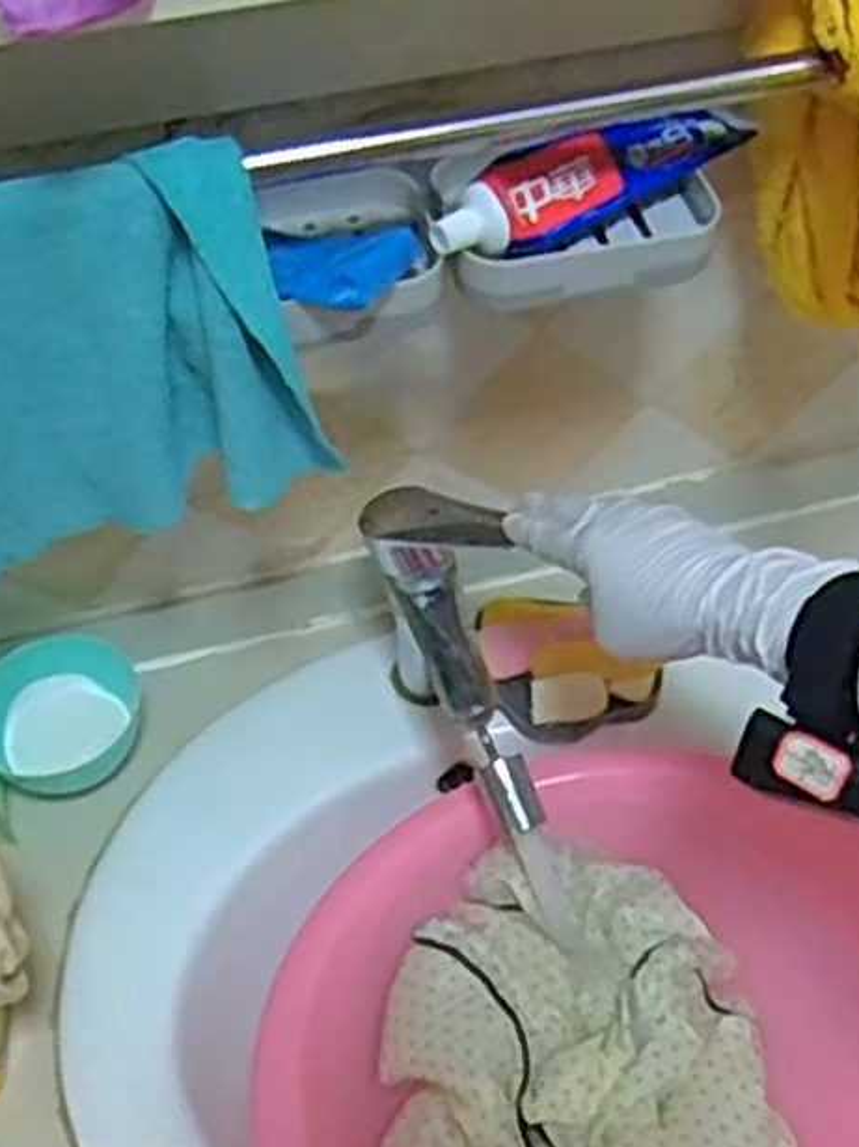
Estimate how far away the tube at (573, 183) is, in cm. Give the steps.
Edges: (428, 231), (753, 137)
Actual size ≈ 16.0 cm
Size in pixels = sqrt((753 - 428)^2 + (231 - 137)^2) = 338 px
Focal length ≈ 1250 px
Depth = focal length * actual size / size in pixels = 1250 * 16.0 / 338 = 59.2 cm
